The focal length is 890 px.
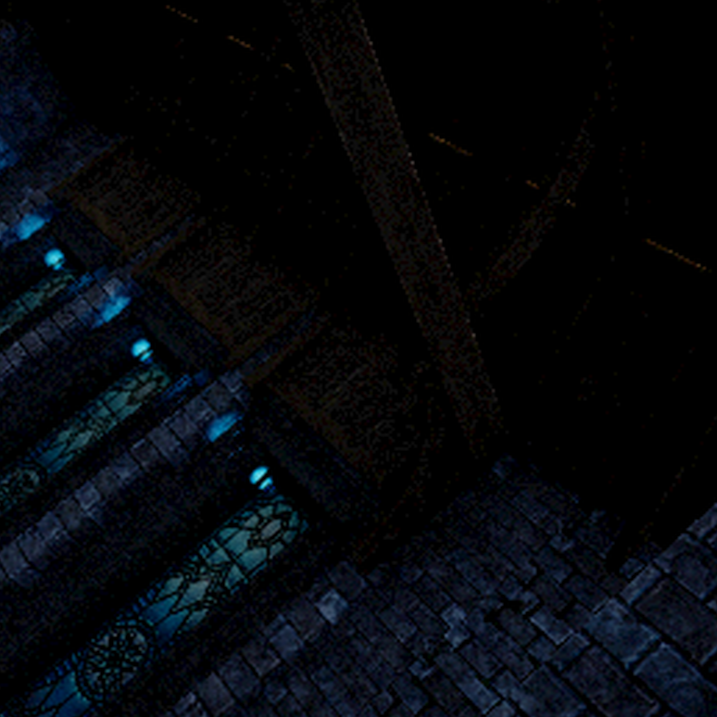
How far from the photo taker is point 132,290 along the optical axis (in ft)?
38.9

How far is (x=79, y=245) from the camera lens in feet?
42.5

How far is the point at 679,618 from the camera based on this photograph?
304 centimetres

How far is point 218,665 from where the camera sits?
25.3ft

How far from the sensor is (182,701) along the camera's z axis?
727cm

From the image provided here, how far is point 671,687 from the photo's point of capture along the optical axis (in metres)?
2.88

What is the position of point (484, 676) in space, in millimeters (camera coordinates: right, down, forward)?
(989, 2485, 6539)

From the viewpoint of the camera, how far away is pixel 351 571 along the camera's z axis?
7569 mm

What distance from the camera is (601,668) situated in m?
3.01

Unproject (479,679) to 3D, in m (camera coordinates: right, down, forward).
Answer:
(0.95, 2.51, 6.54)

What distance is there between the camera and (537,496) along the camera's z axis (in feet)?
24.6

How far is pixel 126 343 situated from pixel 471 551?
5769mm

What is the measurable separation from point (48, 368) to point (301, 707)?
635 cm

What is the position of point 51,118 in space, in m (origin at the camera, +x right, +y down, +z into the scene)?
(-4.78, -3.63, 15.23)
